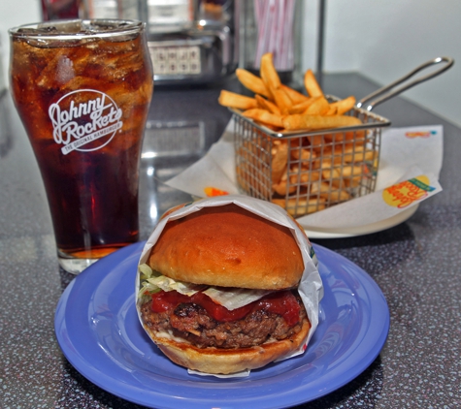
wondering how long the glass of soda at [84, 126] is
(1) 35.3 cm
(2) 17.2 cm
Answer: 2
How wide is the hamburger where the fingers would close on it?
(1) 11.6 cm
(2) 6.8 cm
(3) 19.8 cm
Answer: 1
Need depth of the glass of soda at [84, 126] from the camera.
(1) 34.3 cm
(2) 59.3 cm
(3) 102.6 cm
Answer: 2
